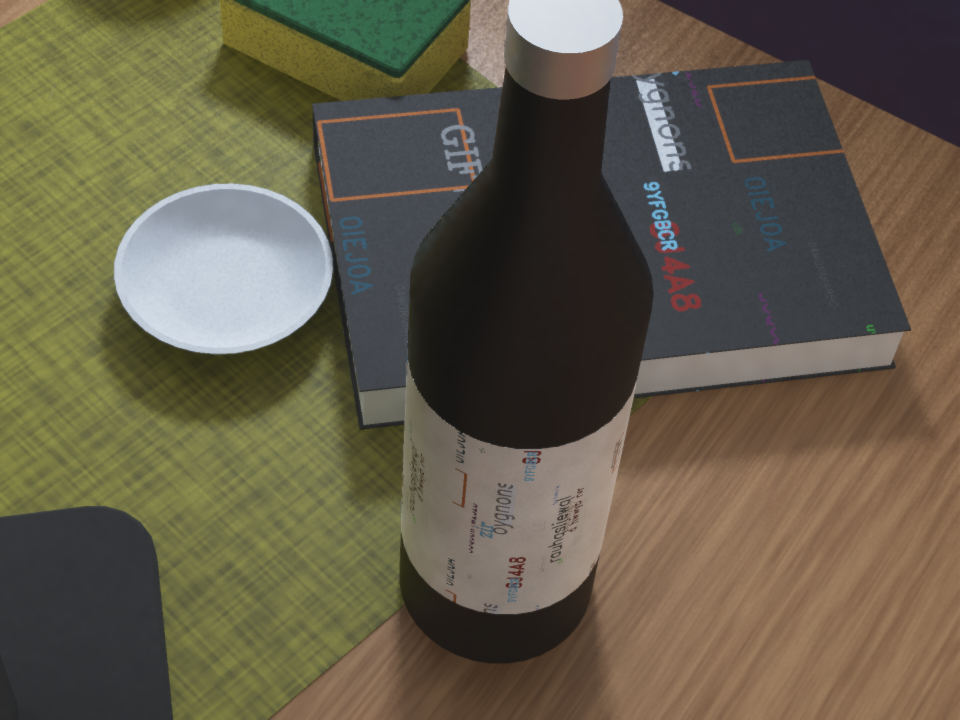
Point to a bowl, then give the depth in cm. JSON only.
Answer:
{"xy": [223, 268], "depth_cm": 80.4}

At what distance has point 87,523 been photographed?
720 mm

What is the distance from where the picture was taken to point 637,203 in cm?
80.6

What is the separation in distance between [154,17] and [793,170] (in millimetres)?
317

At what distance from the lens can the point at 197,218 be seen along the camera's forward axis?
0.812 metres

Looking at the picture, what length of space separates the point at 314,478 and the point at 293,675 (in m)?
0.088

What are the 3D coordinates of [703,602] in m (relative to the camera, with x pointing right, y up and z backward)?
(0.088, -0.095, -0.726)

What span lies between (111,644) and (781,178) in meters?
0.353

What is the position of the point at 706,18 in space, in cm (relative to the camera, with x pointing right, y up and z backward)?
(13.8, 20.7, -112.5)

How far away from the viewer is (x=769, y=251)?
2.606 feet

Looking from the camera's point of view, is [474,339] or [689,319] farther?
[689,319]

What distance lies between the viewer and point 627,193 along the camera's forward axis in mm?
809

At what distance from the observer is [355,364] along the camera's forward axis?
74.8 cm

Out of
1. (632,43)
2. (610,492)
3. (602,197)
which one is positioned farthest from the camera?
(632,43)

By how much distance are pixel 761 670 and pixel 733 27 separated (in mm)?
520

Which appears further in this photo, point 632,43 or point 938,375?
point 632,43

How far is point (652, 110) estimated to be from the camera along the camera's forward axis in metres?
0.839

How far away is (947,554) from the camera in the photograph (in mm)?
745
